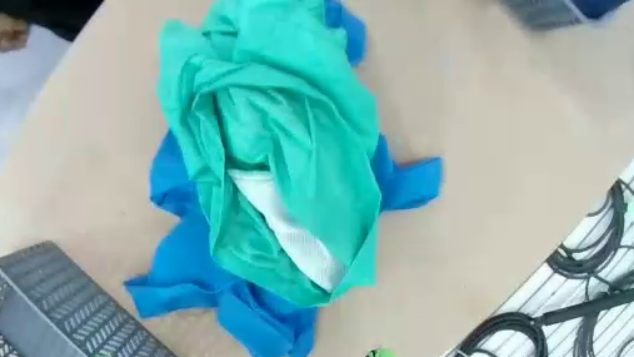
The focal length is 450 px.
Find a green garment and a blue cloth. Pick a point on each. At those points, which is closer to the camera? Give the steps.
Green garment: at (263, 92), depth ~ 33.7 cm
Blue cloth: at (185, 279), depth ~ 48.9 cm
Compare the depths: 33.7 < 48.9
Closer to the camera: green garment
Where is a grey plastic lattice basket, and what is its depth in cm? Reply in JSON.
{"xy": [30, 323], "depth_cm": 59.6}
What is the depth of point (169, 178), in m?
0.430
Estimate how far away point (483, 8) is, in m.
0.412
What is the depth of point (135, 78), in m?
0.486
